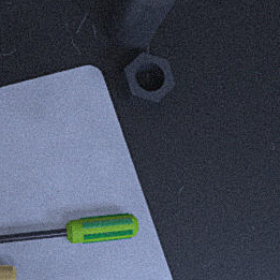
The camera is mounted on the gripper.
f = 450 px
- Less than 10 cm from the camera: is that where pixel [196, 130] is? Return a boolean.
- false
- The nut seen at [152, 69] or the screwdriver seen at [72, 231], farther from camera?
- The nut, by depth.
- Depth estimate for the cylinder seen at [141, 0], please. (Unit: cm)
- Maybe 27.8 cm.
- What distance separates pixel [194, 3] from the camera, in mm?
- The depth is 360 mm.
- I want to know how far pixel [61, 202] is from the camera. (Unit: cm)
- That's 29.8 cm.
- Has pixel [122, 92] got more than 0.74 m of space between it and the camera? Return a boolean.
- false
